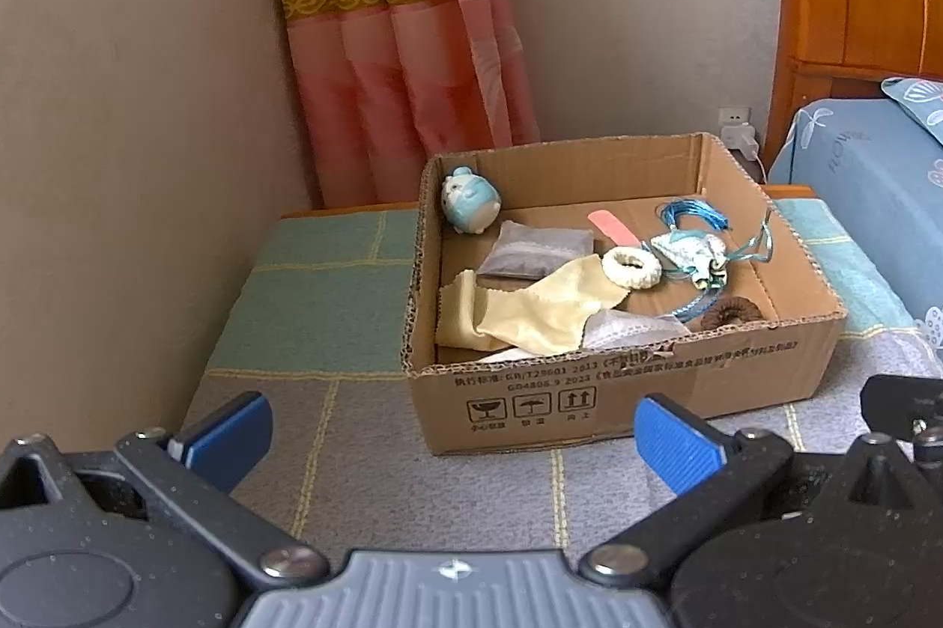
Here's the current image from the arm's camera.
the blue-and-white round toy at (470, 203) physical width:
5.3 centimetres
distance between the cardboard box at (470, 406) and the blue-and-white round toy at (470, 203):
20.0 centimetres
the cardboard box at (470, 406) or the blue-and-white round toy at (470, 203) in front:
the cardboard box
